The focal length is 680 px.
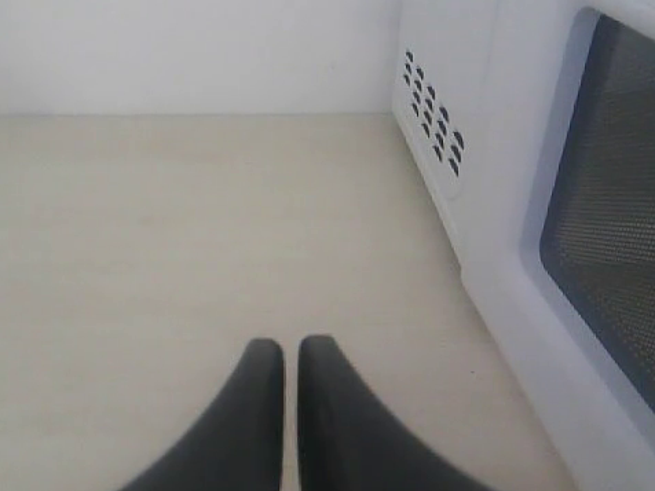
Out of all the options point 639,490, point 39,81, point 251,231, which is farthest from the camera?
point 39,81

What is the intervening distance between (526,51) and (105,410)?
27.0 centimetres

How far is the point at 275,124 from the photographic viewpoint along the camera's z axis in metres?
0.630

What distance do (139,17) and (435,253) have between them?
341 mm

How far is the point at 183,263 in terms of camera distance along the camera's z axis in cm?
44.0

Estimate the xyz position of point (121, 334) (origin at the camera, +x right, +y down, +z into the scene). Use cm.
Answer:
(-11.6, 5.1, 37.9)

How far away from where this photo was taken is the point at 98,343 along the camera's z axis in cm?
37.3

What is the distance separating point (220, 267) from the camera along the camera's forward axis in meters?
0.436

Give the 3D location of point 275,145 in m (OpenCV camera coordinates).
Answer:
(-0.046, -0.089, 0.593)

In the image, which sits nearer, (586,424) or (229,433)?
(229,433)

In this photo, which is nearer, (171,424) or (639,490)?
(639,490)

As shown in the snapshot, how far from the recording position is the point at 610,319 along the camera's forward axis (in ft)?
0.953

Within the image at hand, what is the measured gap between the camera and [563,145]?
32.4 cm

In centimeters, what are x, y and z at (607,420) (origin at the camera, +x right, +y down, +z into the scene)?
(10.6, 6.6, 26.7)

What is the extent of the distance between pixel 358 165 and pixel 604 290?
0.959 feet

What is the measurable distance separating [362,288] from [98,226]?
0.643 feet

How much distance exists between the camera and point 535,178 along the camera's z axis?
1.113ft

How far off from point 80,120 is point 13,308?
0.284 m

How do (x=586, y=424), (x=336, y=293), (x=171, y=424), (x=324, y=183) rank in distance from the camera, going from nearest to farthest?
(x=586, y=424)
(x=171, y=424)
(x=336, y=293)
(x=324, y=183)

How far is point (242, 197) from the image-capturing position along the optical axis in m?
0.513

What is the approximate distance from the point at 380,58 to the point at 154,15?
0.206 metres

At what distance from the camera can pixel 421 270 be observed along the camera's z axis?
0.435 meters
